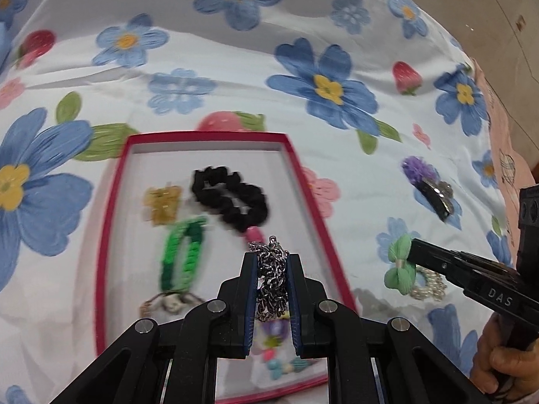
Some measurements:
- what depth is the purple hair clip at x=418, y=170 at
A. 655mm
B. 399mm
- B
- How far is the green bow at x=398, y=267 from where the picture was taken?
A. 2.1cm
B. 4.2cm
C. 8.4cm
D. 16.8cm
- D
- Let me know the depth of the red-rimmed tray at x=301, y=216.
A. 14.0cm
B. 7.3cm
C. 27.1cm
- C
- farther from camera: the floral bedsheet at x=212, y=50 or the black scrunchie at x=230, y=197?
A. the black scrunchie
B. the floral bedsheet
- B
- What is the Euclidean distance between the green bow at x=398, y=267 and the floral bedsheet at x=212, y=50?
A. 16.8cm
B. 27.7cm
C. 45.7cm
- C
